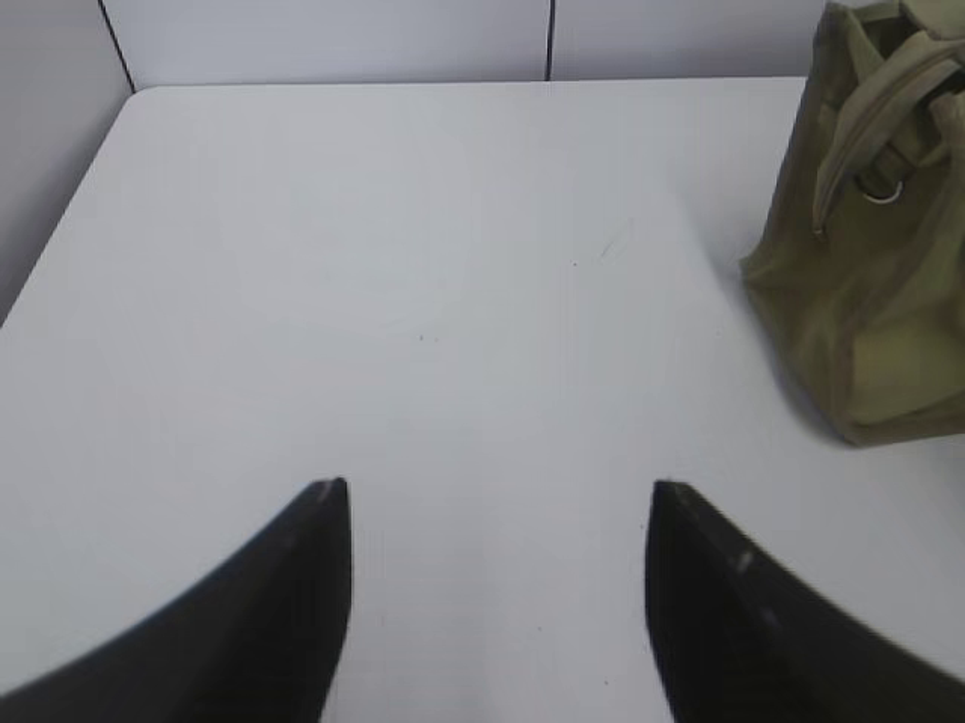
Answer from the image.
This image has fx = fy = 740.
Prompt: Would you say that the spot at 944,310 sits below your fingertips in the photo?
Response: No.

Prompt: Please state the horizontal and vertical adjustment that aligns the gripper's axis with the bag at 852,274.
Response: Aligning the claw with the bag at 852,274 in the gripper's own frame takes 19.6 centimetres right and 3.8 centimetres down.

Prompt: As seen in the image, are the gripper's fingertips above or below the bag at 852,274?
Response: The gripper's fingertips appear below the bag at 852,274 in the image.

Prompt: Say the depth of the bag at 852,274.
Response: The range from the camera to the bag at 852,274 is 40.5 centimetres.

